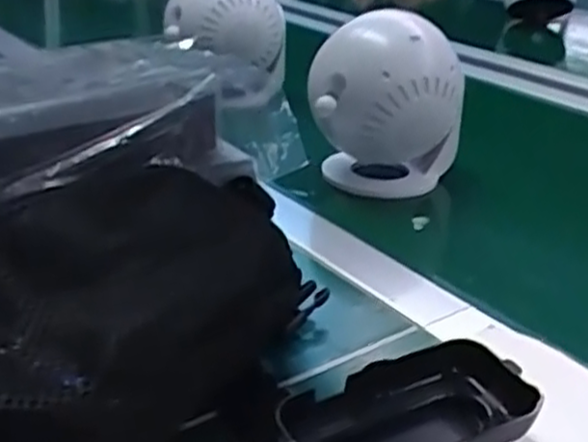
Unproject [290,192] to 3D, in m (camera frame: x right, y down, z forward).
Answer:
(-0.002, -0.020, 0.533)

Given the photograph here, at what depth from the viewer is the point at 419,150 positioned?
58.1cm

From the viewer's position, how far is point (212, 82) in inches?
17.83

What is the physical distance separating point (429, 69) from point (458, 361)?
0.26 meters

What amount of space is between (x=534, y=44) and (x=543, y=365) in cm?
93.0

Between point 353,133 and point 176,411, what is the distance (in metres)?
0.29

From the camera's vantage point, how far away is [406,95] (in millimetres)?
532

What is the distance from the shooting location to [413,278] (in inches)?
18.40

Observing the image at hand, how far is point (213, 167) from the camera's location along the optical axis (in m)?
0.48

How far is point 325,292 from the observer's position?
41.9cm

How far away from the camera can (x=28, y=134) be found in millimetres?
395

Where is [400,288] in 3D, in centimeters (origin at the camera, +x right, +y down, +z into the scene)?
(6.5, 4.1, 46.6)

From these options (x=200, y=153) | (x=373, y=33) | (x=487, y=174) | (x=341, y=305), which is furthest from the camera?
(x=487, y=174)

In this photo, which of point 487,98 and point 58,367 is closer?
point 58,367

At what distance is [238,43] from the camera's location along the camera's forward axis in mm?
705

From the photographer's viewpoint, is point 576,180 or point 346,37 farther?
point 576,180

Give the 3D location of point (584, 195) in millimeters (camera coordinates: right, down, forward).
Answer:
(282, -24, 738)

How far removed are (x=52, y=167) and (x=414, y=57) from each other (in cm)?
26.6

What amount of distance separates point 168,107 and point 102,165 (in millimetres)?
55

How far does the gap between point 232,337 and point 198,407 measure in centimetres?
3.4

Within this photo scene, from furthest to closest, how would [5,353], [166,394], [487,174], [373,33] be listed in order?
1. [487,174]
2. [373,33]
3. [166,394]
4. [5,353]

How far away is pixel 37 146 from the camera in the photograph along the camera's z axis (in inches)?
15.75

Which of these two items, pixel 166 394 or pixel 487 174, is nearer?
pixel 166 394
